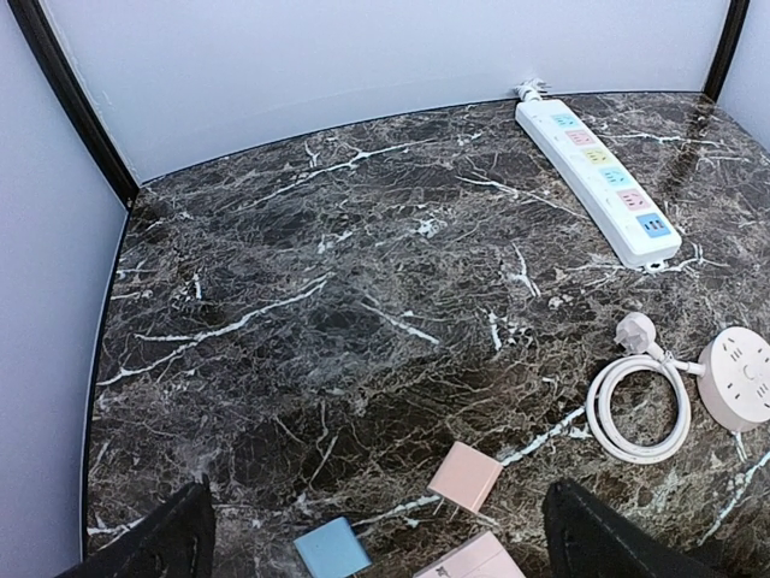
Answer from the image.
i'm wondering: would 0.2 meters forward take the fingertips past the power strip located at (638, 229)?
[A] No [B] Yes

[A]

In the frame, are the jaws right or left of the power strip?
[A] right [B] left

[B]

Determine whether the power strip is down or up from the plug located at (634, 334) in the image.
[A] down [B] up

[B]

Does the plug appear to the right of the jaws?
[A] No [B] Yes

[B]

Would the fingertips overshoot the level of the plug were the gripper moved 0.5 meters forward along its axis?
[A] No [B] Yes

[B]

